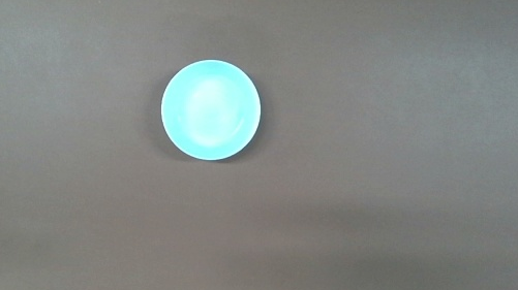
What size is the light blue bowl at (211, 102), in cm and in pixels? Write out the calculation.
Physical span ~ 12.3 cm
Opposite edges: (176, 144), (245, 75)
Span in the image = sqrt((245 - 176)**2 + (144 - 75)**2) = 98 px
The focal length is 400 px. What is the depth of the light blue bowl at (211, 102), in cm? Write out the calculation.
Depth = focal length * physical span / span in the image = 400 * 12.3 / 98 = 50.2 cm
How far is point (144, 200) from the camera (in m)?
0.55
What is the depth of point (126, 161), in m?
0.54
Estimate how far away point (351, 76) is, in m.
0.52
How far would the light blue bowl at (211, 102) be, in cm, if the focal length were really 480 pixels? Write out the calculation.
Depth = focal length * physical span / span in the image = 480 * 12.3 / 98 = 60.2 cm
